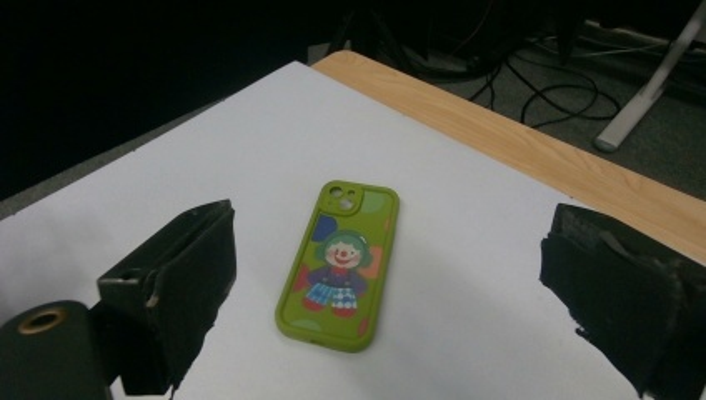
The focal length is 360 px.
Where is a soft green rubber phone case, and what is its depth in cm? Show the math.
Location: (332, 294)
Opposite edges: (298, 253), (385, 274)
Apparent size = sqrt((385 - 298)^2 + (274 - 253)^2) = 89 px
True size ≈ 7.5 cm
Distance = focal length * true size / apparent size = 360 * 7.5 / 89 = 30.3 cm
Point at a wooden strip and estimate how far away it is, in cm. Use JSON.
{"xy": [655, 209], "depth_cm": 35.0}
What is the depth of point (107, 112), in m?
1.062
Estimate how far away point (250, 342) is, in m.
0.270
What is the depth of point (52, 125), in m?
0.984
